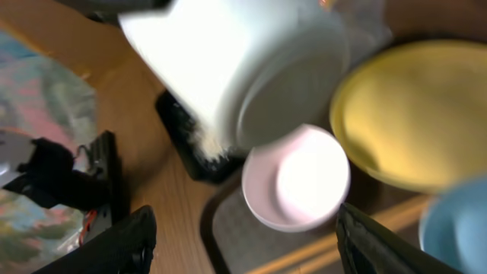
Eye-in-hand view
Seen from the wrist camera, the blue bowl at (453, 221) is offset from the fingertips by 7 in right.
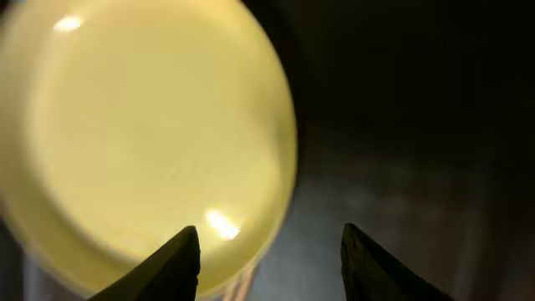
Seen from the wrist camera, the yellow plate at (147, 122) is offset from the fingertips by 3 in left.
